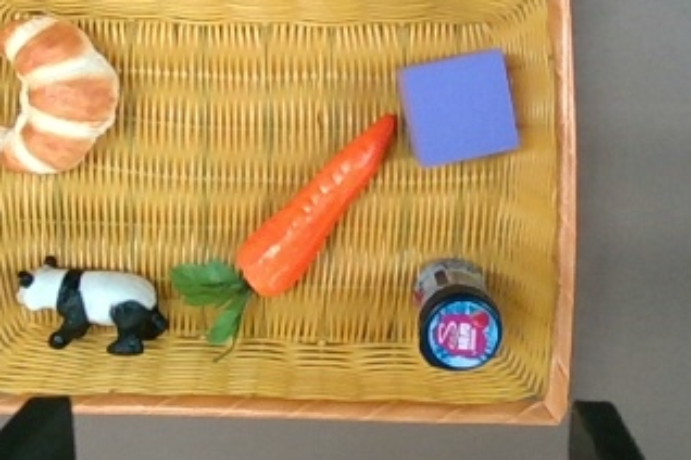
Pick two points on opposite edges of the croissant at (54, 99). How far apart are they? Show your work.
True size ~ 9.4 cm
Endpoints: (54, 20), (54, 172)
Size in pixels = 172 - 20 = 152 px
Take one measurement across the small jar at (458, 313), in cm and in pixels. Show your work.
True size ~ 4.4 cm
Endpoints: (420, 318), (496, 309)
Size in pixels = sqrt((496 - 420)**2 + (318 - 309)**2) = 77 px
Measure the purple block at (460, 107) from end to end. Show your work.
True size ~ 6.2 cm
Endpoints: (407, 118), (509, 98)
Size in pixels = sqrt((509 - 407)**2 + (118 - 98)**2) = 104 px
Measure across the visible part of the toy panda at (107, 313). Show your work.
True size ~ 9.7 cm
Endpoints: (18, 294), (167, 327)
Size in pixels = sqrt((167 - 18)**2 + (327 - 294)**2) = 153 px
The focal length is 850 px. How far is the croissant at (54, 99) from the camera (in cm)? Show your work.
Depth = focal length * true size / size in pixels = 850 * 9.4 / 152 = 52.6 cm
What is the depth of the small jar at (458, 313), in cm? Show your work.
Depth = focal length * true size / size in pixels = 850 * 4.4 / 77 = 48.6 cm
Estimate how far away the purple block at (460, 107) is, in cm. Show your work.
Depth = focal length * true size / size in pixels = 850 * 6.2 / 104 = 50.7 cm
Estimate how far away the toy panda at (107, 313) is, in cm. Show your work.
Depth = focal length * true size / size in pixels = 850 * 9.7 / 153 = 53.9 cm
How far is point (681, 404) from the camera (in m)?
0.59
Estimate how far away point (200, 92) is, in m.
0.56
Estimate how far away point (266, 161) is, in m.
0.56
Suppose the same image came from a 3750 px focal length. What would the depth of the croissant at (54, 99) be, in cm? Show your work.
Depth = focal length * true size / size in pixels = 3750 * 9.4 / 152 = 231.9 cm
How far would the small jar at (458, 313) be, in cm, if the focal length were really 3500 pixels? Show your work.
Depth = focal length * true size / size in pixels = 3500 * 4.4 / 77 = 200.0 cm
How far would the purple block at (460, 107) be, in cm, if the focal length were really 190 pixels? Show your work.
Depth = focal length * true size / size in pixels = 190 * 6.2 / 104 = 11.3 cm
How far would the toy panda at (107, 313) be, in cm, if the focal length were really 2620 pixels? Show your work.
Depth = focal length * true size / size in pixels = 2620 * 9.7 / 153 = 166.1 cm
